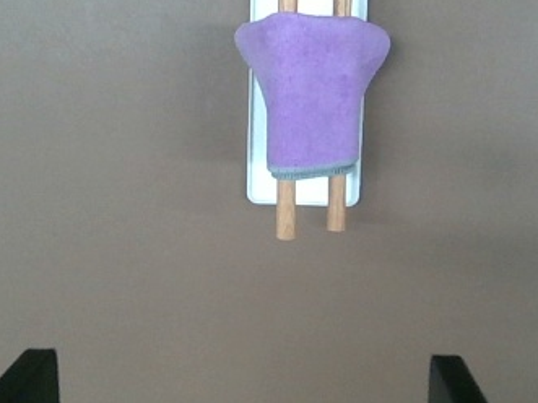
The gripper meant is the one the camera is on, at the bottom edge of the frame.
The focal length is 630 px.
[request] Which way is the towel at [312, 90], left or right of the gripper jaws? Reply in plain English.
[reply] Right, that's it.
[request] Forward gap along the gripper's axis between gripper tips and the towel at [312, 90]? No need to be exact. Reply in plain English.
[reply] 0.31 metres from the fingertips.
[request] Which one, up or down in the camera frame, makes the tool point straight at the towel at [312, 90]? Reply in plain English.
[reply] Up, toward the towel at [312, 90].
